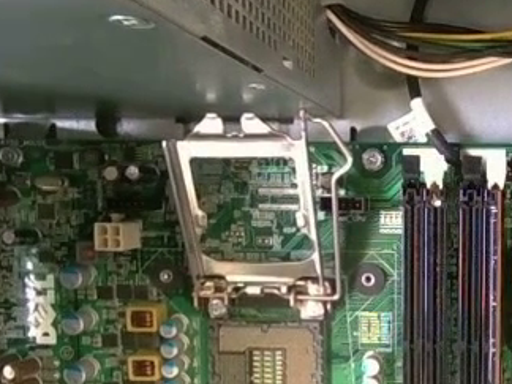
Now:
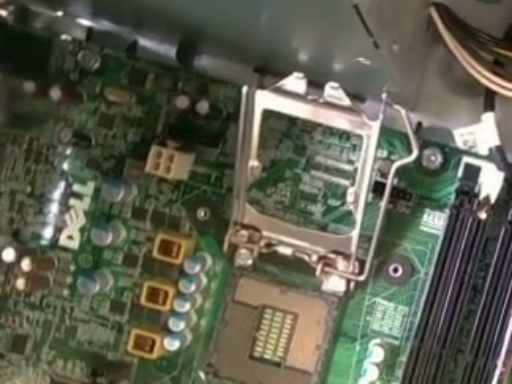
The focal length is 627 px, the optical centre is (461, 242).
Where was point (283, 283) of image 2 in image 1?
[262, 322]
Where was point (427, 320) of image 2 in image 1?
[411, 320]
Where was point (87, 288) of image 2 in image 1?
[74, 379]
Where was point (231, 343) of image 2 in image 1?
out of view
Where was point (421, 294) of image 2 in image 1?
[399, 296]
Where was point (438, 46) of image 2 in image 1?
[348, 47]
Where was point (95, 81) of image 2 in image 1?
[24, 175]
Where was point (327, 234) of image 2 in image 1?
[291, 263]
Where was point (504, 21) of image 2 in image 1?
[408, 3]
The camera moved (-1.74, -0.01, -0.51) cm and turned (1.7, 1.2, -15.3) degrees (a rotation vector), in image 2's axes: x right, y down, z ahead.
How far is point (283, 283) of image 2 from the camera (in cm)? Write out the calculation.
Match in image 1: (262, 322)
Lens distortion: small
Corrected for the turn = (262, 322) rotated by (-1.7, -1.2, 15.3) degrees = (230, 284)
Parallax in x = 230 - 283 = -53 px
Pixels from centre = 230 - 461 = -231 px
Depth = (focal length * move right - pixels from centre * move ahead) / parallax = (627 * (-1.74) - (-231) * (-0.51)) / (-53) = (-1090.98 - 117.81) / (-53) = -1208.79 / (-53) = 22.8 cm
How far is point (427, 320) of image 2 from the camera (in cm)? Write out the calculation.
Match in image 1: (411, 320)
Lens distortion: small
Corrected for the turn = (411, 320) rotated by (-1.7, -1.2, 15.3) degrees = (376, 321)
Parallax in x = 376 - 427 = -51 px
Pixels from centre = 376 - 461 = -85 px
Depth = (focal length * move right - pixels from centre * move ahead) / parallax = (627 * (-1.74) - (-85) * (-0.51)) / (-51) = (-1090.98 - 43.35) / (-51) = -1134.33 / (-51) = 22.2 cm
